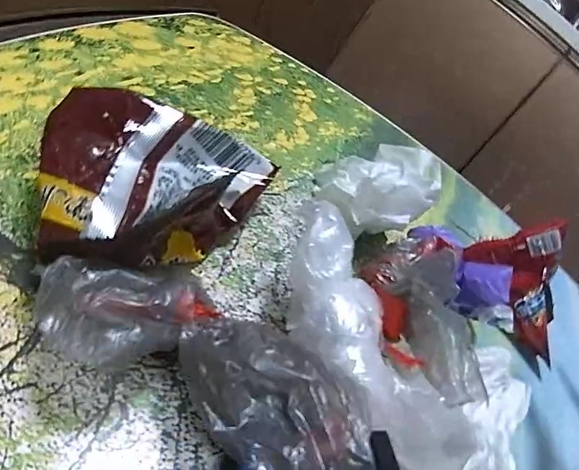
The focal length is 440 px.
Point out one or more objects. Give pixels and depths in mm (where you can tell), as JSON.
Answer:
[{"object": "red snack packet", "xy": [525, 268], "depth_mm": 258}, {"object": "white plastic bag", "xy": [381, 182], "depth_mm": 217}, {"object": "crumpled clear plastic wrapper", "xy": [288, 412]}, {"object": "dark red snack bag", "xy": [130, 182], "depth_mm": 141}, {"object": "purple scrap", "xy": [475, 275], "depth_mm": 220}]

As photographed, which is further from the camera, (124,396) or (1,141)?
(1,141)

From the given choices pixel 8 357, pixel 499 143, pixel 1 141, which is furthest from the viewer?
pixel 499 143

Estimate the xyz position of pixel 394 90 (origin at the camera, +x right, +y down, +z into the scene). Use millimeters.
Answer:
(269, -392, 1110)

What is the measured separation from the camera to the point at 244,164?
188mm

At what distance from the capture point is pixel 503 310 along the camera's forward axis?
20.8cm

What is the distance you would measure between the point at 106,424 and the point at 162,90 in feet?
0.72

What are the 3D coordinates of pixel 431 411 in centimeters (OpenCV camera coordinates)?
(5.0, 6.0, 13.9)

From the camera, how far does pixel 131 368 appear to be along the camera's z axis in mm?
127

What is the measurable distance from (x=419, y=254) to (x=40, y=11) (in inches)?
16.08

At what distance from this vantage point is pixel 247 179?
0.19 metres

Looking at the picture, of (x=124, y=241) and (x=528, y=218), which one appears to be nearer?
(x=124, y=241)

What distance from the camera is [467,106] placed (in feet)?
3.40

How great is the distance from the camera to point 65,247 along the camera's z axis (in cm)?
12.5

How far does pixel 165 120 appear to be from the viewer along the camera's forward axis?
168mm

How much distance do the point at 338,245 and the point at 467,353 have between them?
67mm

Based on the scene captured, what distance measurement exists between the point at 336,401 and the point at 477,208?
0.35 meters

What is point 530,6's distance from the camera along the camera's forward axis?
2.826 feet
